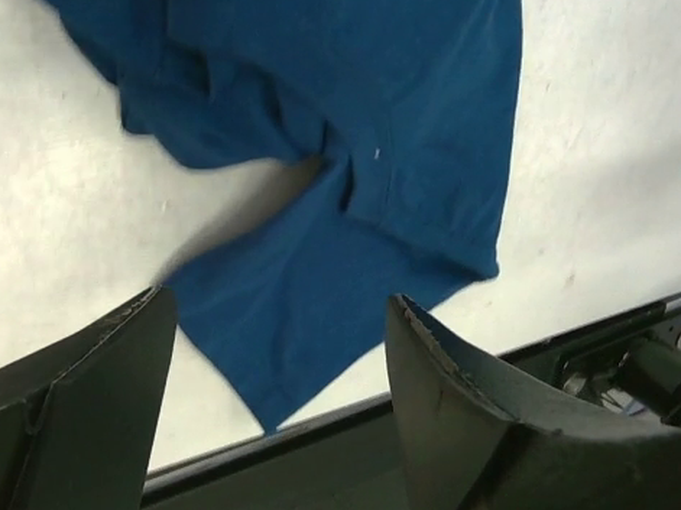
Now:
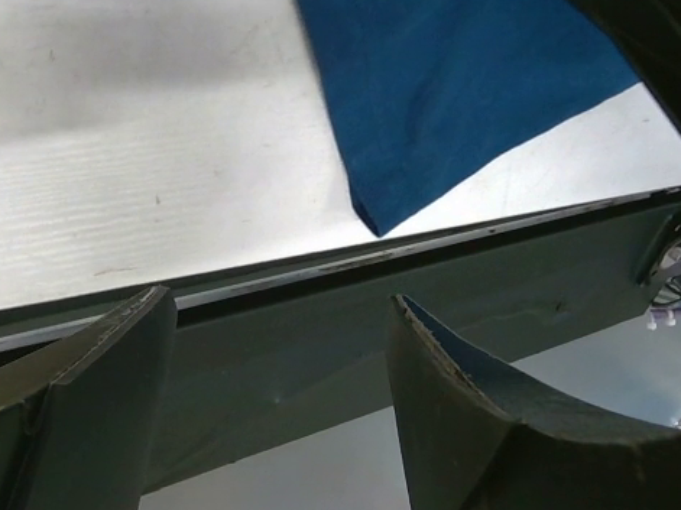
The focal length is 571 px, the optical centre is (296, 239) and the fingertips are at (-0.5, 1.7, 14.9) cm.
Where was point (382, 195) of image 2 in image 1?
[267, 404]
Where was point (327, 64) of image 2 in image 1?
[201, 342]
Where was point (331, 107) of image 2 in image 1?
[215, 361]
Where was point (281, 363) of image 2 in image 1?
out of view
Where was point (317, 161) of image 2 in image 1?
[214, 390]
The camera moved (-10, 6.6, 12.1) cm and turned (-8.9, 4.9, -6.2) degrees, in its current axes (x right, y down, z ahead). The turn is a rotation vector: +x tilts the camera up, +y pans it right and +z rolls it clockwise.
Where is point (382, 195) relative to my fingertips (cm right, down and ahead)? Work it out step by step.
Match in image 1: (267, 404)
Lens distortion: small
Without the rotation = (267, 404) rotated by (8.9, -4.9, 6.2) degrees = (207, 306)
Shift in x = 207 - 382 = -175 px
Pixels from centre = 207 - 296 = -89 px
Depth = (focal length * move right - pixels from centre * move ahead) / shift = (571 * (-10) - (-89) * 12.1) / (-175) = (-5710 - (-1076.9)) / (-175) = -4633.1 / (-175) = 26.5 cm
Right of the camera = (x - centre x) * depth / focal length = (382 - 296) * 26.5 / 571 = 4.0 cm
Down from the camera = (y - centre y) * depth / focal length = (195 - 239) * 26.5 / 571 = -2.0 cm
Offset = (right, down, depth) - fingertips = (4.0, -2.0, 26.5) - (-0.5, 1.7, 14.9) = (4.5, -3.7, 11.6) cm
Would closing now pinch that exact spot? no
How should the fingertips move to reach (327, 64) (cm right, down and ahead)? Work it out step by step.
Match in image 1: (201, 342)
Lens distortion: small
Without the rotation = (201, 342) rotated by (8.9, -4.9, 6.2) degrees = (146, 240)
Shift in x = 146 - 327 = -181 px
Pixels from centre = 146 - 296 = -150 px
Depth = (focal length * move right - pixels from centre * move ahead) / shift = (571 * (-10) - (-150) * 12.1) / (-181) = (-5710 - (-1815)) / (-181) = -3895 / (-181) = 21.5 cm
Right of the camera = (x - centre x) * depth / focal length = (327 - 296) * 21.5 / 571 = 1.2 cm
Down from the camera = (y - centre y) * depth / focal length = (64 - 239) * 21.5 / 571 = -6.6 cm
Offset = (right, down, depth) - fingertips = (1.2, -6.6, 21.5) - (-0.5, 1.7, 14.9) = (1.7, -8.3, 6.6) cm
Would closing now pinch that exact spot? no
